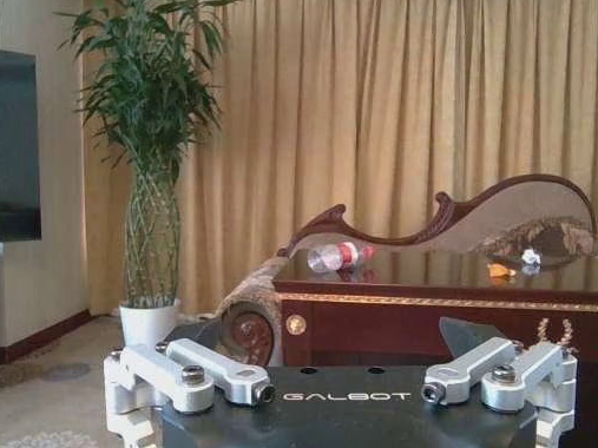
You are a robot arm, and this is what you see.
[request] Need to know the nearer one: the spot at 131,125 or the spot at 328,340.
[reply] the spot at 328,340
[request] For the spot at 261,53 and the spot at 416,340, whose distance to the camera is larger?
[reply] the spot at 261,53
[request] How far away from the viewer does the spot at 320,282 sit?
[reply] 3.3 ft
[request] distance camera the spot at 107,257
[reply] 10.8 ft
[request] At what distance from the camera does the spot at 230,105 appear?
[reply] 10.2 ft
